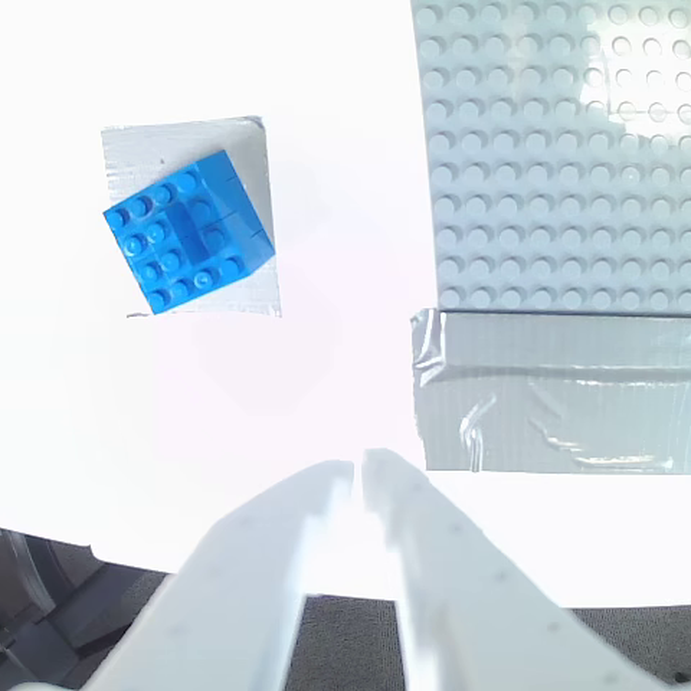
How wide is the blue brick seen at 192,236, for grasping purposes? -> approximately 0.036 meters
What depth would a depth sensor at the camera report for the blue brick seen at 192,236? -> approximately 0.197 meters
